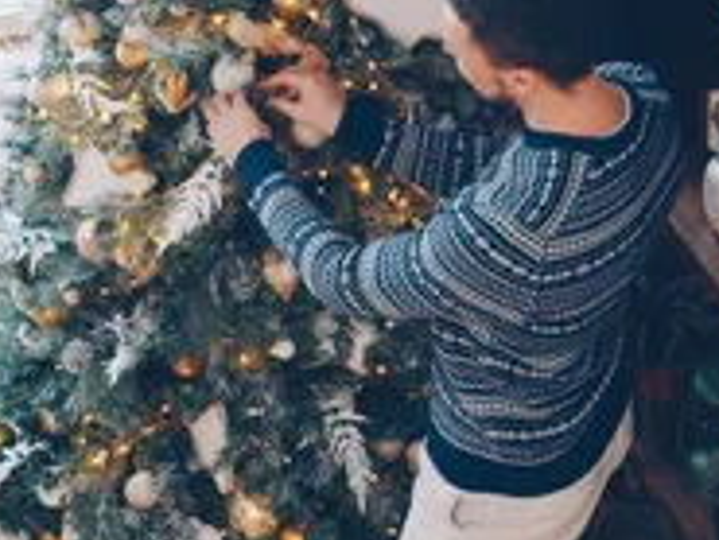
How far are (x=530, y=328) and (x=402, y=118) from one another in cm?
44

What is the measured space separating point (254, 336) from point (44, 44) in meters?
0.51

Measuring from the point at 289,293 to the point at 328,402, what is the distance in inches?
7.7

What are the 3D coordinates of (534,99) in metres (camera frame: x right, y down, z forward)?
(0.21, -0.21, 3.10)

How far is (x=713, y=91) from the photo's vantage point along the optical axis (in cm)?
357

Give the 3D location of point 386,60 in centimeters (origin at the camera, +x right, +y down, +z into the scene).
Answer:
(4, -29, 348)

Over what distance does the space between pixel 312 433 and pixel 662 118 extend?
2.60 feet

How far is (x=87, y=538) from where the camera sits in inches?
146

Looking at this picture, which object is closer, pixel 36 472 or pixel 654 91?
pixel 654 91

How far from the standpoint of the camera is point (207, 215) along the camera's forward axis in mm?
3422

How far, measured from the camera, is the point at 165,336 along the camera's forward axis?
3.56 meters

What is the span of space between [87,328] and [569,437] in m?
0.75

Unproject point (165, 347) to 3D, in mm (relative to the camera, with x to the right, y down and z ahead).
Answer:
(-276, 111, 3575)

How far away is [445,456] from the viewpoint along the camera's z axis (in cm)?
339

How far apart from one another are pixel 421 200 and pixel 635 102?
0.50 meters

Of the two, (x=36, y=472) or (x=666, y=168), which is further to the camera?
(x=36, y=472)

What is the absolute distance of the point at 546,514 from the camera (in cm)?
339

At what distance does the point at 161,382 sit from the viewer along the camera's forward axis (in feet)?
12.1

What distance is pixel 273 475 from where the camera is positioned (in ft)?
12.1

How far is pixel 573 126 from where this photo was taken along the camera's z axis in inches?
122
